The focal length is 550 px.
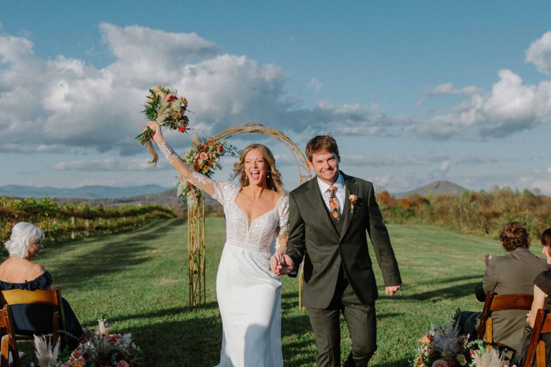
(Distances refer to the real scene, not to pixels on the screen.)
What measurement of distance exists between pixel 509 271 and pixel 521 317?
475mm

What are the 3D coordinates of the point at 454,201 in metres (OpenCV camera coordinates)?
(14.32, 1.50, 43.68)

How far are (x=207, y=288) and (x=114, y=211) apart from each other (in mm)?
37390

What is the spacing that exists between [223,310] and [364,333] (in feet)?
4.03

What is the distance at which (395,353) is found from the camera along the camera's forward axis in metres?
6.83

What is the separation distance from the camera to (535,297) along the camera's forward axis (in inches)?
177

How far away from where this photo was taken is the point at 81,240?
30.5 meters

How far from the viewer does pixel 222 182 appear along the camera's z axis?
524 centimetres

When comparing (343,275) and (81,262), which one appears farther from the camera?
(81,262)

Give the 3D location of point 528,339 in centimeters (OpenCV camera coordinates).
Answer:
(206, 127, 434)

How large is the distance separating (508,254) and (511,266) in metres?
0.28

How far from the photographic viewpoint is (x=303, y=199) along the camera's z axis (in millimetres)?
4509

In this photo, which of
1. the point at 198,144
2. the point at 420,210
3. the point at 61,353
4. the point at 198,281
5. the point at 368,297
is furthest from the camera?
the point at 420,210

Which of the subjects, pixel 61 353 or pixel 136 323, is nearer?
pixel 61 353

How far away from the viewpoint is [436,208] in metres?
46.5

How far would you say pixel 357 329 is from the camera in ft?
14.8

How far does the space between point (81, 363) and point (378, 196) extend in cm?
5081

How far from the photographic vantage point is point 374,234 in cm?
439

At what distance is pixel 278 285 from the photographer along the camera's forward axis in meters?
4.68

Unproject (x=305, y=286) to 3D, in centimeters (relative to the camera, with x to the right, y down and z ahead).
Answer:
(25, 86, 446)

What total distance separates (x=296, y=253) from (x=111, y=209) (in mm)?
45284

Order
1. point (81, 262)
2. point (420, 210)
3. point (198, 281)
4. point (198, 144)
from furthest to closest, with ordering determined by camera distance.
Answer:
point (420, 210) > point (81, 262) > point (198, 281) > point (198, 144)

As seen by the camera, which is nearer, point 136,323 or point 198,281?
point 136,323
